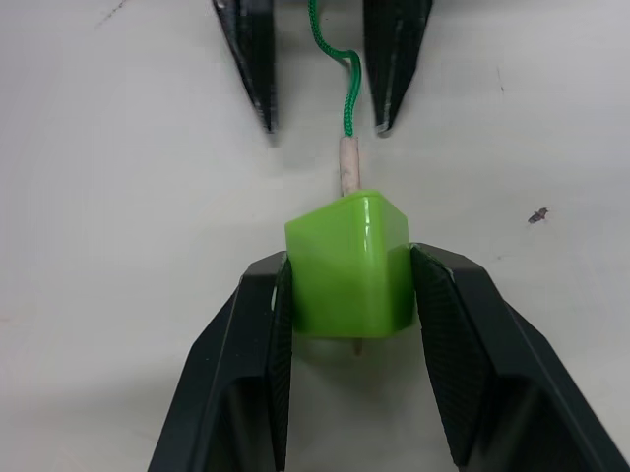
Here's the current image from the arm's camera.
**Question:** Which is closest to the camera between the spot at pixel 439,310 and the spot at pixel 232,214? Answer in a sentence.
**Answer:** Comparing the spot at pixel 439,310 and the spot at pixel 232,214, the smaller distance from the camera belongs to the spot at pixel 439,310.

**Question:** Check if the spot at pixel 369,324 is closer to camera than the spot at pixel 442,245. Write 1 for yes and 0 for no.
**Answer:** 1

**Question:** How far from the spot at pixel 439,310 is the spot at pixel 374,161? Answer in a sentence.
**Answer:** From the spot at pixel 374,161 to the spot at pixel 439,310 it is 5.1 centimetres.

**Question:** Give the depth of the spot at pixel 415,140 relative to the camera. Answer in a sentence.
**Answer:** Along the camera's viewing axis, the spot at pixel 415,140 is 11.4 centimetres out.

